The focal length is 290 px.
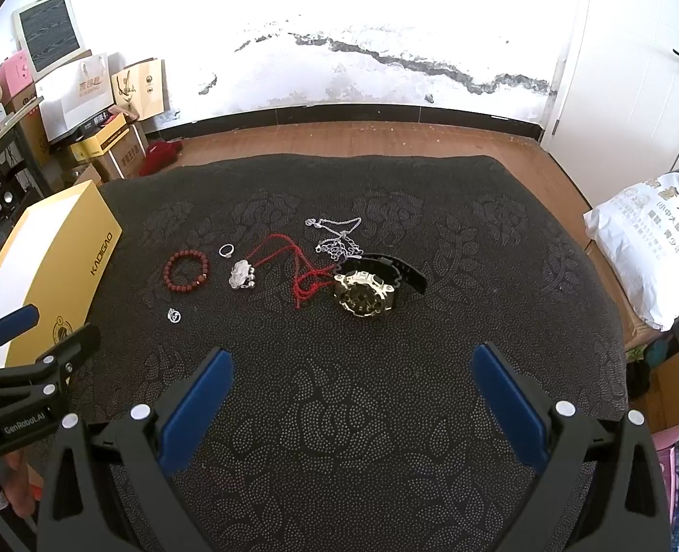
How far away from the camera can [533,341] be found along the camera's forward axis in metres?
0.250

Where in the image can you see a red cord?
(241, 275)

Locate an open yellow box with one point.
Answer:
(51, 259)

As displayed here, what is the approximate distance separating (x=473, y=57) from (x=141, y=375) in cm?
175.4

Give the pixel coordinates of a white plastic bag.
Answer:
(653,250)

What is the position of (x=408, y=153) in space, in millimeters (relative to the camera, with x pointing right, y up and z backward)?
(315, 569, -1247)

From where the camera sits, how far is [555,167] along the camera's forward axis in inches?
48.66

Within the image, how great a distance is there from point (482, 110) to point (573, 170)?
622mm

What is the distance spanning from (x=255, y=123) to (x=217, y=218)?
4.505 feet

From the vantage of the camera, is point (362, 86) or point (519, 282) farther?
point (362, 86)

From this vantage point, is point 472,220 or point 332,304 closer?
point 332,304

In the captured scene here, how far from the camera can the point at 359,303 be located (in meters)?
0.271

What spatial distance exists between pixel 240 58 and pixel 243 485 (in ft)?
5.443

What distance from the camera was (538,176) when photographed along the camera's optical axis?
117.4cm

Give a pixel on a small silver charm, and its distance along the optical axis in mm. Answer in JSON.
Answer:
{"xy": [174, 315], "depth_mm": 286}

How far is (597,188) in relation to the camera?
0.958 m

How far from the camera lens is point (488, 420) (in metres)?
0.211

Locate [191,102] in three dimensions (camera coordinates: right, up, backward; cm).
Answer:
(-87.1, 98.3, -131.2)

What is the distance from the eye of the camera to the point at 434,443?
206 millimetres

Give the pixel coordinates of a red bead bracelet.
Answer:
(185,268)

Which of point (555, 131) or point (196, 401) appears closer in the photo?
point (196, 401)

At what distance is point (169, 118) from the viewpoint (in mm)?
1367

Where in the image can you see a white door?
(639, 73)
